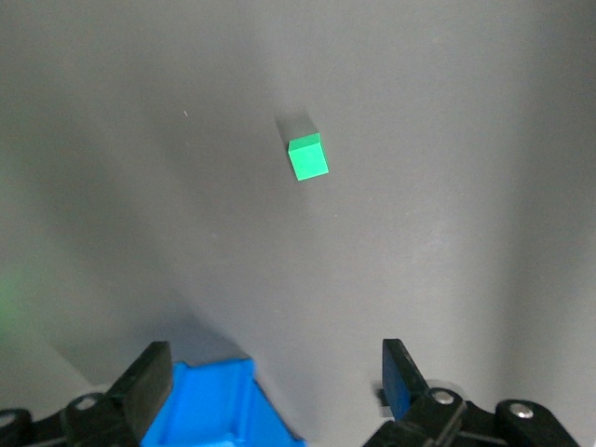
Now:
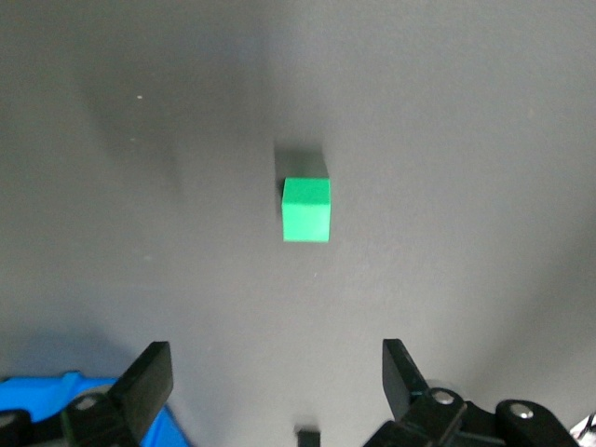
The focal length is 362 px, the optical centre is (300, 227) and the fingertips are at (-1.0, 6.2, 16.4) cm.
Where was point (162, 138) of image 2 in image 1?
[204, 136]
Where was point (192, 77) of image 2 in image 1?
[212, 89]
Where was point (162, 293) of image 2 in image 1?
[230, 265]
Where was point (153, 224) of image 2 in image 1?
[211, 205]
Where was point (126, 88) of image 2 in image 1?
[176, 109]
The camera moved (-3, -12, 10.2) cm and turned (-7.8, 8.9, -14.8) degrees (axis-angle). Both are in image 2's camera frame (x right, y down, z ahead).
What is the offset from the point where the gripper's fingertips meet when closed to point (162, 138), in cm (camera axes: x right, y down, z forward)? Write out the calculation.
Same point in image 1: (204, 136)
Lens distortion: small
Without the rotation = (204, 136) rotated by (7.8, -8.9, 14.8) degrees = (171, 44)
Parallax in y = 44 − 138 = -94 px
Pixels from centre = 44 − 227 = -183 px
Depth = (focal length × move down − pixels from centre × move ahead) / parallax = (362 × (-12) − (-183) × 10.2) / (-94) = (-4344 − (-1866.6)) / (-94) = -2477.4 / (-94) = 26.4 cm
Right of the camera = (x − centre x) × depth / focal length = (162 − 300) × 26.4 / 362 = -10.1 cm
Down from the camera = (y − centre y) × depth / focal length = (138 − 227) × 26.4 / 362 = -6.5 cm
Offset = (right, down, depth) − fingertips = (-10.1, -6.5, 26.4) − (-1.0, 6.2, 16.4) = (-9.1, -12.7, 10.0) cm
Between the fingers? no
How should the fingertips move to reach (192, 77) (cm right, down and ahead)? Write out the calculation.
Same point in image 1: (212, 89)
Lens distortion: small
Without the rotation = (212, 89) rotated by (7.8, -8.9, 14.8) degrees = (192, -7)
Parallax in y = -7 − 77 = -84 px
Pixels from centre = -7 − 227 = -234 px
Depth = (focal length × move down − pixels from centre × move ahead) / parallax = (362 × (-12) − (-234) × 10.2) / (-84) = (-4344 − (-2386.8)) / (-84) = -1957.2 / (-84) = 23.3 cm
Right of the camera = (x − centre x) × depth / focal length = (192 − 300) × 23.3 / 362 = -7.0 cm
Down from the camera = (y − centre y) × depth / focal length = (77 − 227) × 23.3 / 362 = -9.7 cm
Offset = (right, down, depth) − fingertips = (-7.0, -9.7, 23.3) − (-1.0, 6.2, 16.4) = (-6.0, -15.9, 6.9) cm
Between the fingers? no
